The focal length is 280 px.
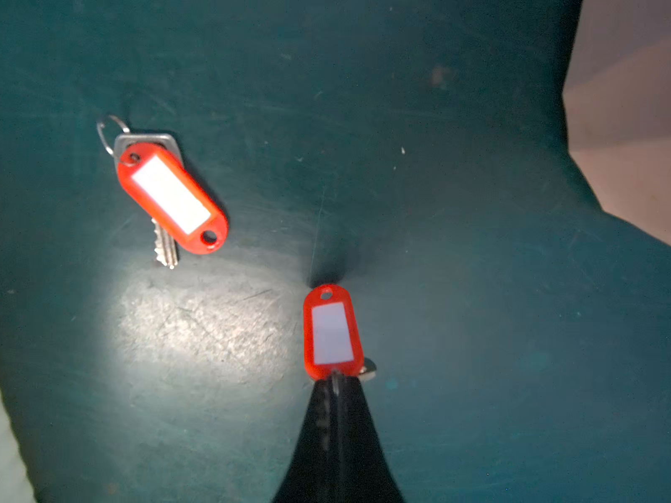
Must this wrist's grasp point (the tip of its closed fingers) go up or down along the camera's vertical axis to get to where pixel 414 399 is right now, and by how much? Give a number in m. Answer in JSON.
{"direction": "down", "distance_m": 0.030}

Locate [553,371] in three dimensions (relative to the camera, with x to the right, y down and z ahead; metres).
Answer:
(0.129, 0.066, 0.175)

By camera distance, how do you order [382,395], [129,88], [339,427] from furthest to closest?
[382,395], [129,88], [339,427]

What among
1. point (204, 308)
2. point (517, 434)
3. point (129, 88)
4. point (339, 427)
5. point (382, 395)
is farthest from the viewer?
point (517, 434)

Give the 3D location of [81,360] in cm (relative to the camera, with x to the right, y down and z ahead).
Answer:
(-12.0, 4.8, 12.8)

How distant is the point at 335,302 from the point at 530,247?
0.341ft

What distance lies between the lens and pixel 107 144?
0.339 ft

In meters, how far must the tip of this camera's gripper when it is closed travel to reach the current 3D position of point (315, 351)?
0.019

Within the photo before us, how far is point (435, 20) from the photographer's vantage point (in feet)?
0.353

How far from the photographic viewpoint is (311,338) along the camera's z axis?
0.104 meters

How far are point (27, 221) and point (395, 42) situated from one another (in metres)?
0.160

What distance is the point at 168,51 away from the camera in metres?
0.097

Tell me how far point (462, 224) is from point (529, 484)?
0.635ft

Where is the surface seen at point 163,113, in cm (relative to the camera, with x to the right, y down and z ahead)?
(-6.6, -4.9, 10.3)

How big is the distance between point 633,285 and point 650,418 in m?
0.108

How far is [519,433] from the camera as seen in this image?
0.188 metres

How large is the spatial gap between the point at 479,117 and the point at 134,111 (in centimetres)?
13.8

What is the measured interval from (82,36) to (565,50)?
0.603 ft

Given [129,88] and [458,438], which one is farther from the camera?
[458,438]

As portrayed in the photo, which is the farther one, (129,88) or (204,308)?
(204,308)

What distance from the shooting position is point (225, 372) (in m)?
0.142

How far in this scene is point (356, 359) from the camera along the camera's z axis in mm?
95

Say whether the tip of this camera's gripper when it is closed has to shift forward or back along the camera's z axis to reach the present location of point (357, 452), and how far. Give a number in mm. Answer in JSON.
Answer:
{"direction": "back", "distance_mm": 30}

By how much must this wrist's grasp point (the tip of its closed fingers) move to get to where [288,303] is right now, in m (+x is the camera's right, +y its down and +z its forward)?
(-0.023, -0.026, 0.040)

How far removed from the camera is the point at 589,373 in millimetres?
180

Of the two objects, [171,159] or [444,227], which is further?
[444,227]

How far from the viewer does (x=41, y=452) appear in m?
0.140
